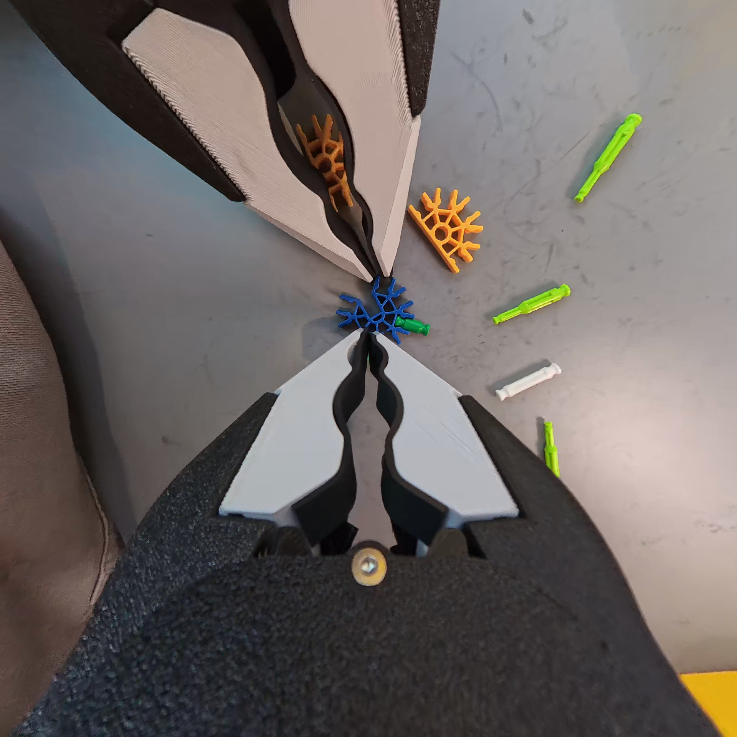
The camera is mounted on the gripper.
From the camera's point of view, is the blue connector @ [381, 313] or the spot at [517, 478] farther away?

blue connector @ [381, 313]

In terms of distance from the camera, by what margin does the spot at [345, 406] exceed the spot at [427, 502]? Measure in mm. A rough figure will do. Leave out the unit.

36

How far does the camera sit from the spot at [278, 33]? Measure in mm. A rough figure will do. Leave out the unit.

90

